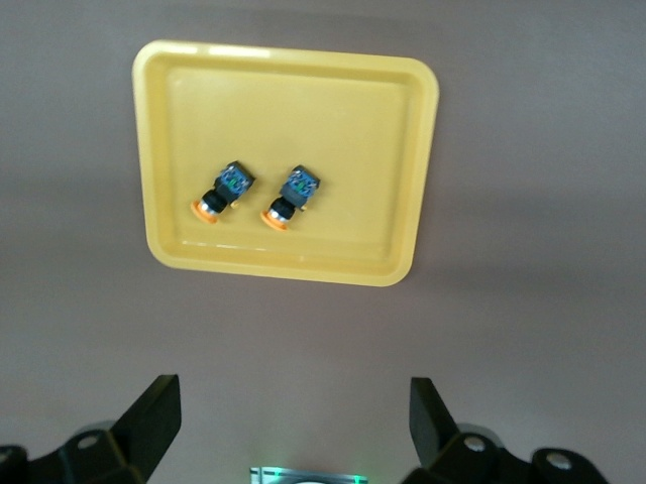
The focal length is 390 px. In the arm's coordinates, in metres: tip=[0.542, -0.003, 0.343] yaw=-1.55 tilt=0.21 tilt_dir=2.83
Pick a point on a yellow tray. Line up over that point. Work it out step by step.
Yellow tray: pixel (342, 120)
Going straight down, the gripper lands at: (332, 206)
Offset right in the picture ≈ 0.012 m
Offset up in the picture ≈ 0.104 m
Picture right, in the arm's axes = (cos(yaw), sin(yaw)) = (cos(-1.55), sin(-1.55)) = (0.021, -1.000)
Picture up, in the arm's axes = (-sin(yaw), cos(yaw)) = (1.000, 0.021)
Move = offset right × picture right + offset up × picture up = 0.012 × (0.021, -1.000) + 0.104 × (1.000, 0.021) = (0.104, -0.010) m
Target = tip + move = (0.542, -0.003) + (0.104, -0.010) = (0.646, -0.013) m
Distance to move = √(0.104² + (-0.010)²) = 0.104 m
Lined up already (within 0.02 m)? 0.104 ≥ 0.02, so no
